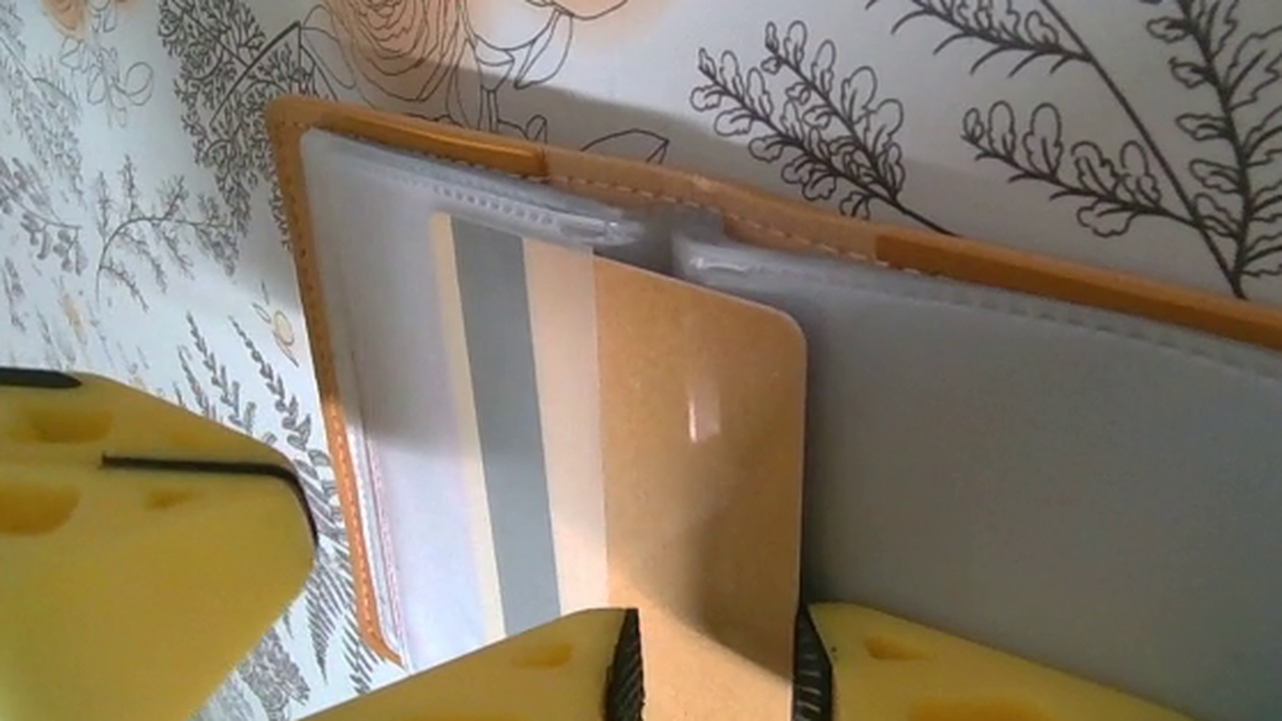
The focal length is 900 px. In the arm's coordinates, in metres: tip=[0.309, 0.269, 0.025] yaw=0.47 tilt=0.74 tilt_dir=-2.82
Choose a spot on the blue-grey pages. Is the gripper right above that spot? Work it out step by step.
Blue-grey pages: pixel (1069, 467)
Where the gripper would land: (738, 632)
Gap right in the image ≈ 0.031 m
Gap up in the image ≈ 0.029 m
Image right, in the arm's axes = (cos(yaw), sin(yaw)) = (cos(0.47), sin(0.47)) = (0.892, 0.453)
Image up, in the arm's axes = (-sin(yaw), cos(yaw)) = (-0.453, 0.892)
Move = gap right × image right + gap up × image up = 0.031 × (0.892, 0.453) + 0.029 × (-0.453, 0.892) = (0.015, 0.040) m
New position = tip + move = (0.309, 0.269) + (0.015, 0.040) = (0.324, 0.309) m
Length of the move = √(0.015² + 0.040²) = 0.043 m
Lined up (within 0.02 m)? 0.043 ≥ 0.02, so no
